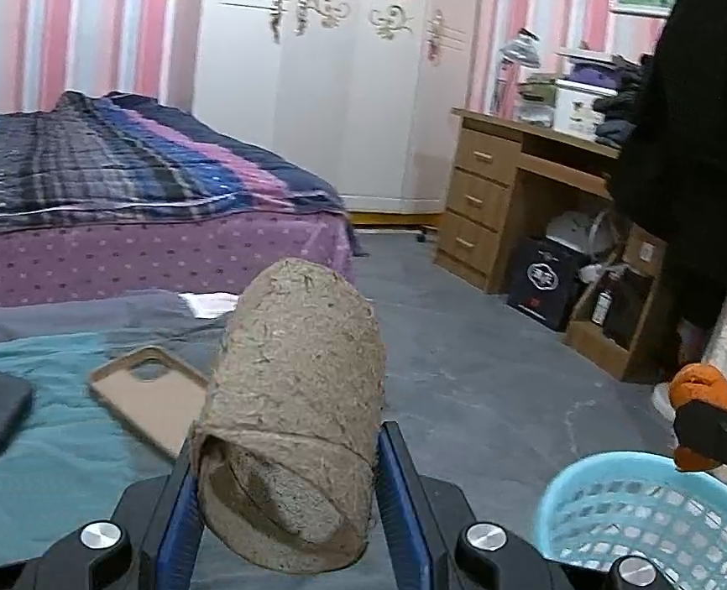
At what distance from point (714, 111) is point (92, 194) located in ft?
4.98

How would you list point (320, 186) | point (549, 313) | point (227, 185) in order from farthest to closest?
point (549, 313)
point (320, 186)
point (227, 185)

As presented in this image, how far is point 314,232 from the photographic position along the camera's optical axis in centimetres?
103.4

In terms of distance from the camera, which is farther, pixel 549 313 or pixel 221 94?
pixel 221 94

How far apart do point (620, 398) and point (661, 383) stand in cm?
25.1

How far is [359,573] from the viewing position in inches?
9.98

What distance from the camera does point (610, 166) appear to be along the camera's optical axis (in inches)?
66.11

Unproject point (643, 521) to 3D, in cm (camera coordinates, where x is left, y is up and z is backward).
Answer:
(-26.4, -20.1, -39.3)

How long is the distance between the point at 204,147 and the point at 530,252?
132.8 cm

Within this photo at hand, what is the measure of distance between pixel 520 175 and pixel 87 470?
198.1 cm

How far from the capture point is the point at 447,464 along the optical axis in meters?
1.10

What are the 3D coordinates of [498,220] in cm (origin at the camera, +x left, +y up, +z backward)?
(-56.2, 30.8, -209.0)

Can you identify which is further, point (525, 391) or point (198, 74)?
point (198, 74)

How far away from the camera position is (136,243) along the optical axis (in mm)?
858

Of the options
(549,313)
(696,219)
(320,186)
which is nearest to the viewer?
(320,186)

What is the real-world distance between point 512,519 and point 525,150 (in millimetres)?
1460

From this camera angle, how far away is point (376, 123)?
2584 millimetres

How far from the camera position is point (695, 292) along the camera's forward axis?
4.901 feet

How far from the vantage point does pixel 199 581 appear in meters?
0.23

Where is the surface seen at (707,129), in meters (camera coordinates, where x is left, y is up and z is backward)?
(-0.953, 0.448, -1.135)

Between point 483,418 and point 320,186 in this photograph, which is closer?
point 320,186

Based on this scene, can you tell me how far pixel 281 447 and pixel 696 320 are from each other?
73.42 inches

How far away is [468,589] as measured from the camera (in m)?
0.07
